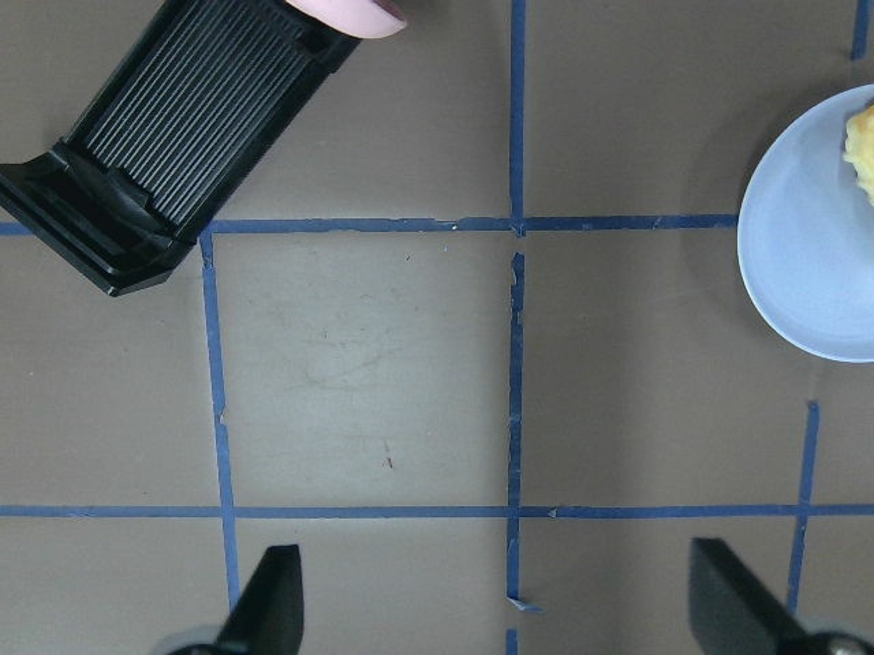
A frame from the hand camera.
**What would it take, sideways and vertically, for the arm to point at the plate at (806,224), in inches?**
Go 10.3 inches right and 4.0 inches up.

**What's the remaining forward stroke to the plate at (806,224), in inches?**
13.1 inches in the pointing direction.

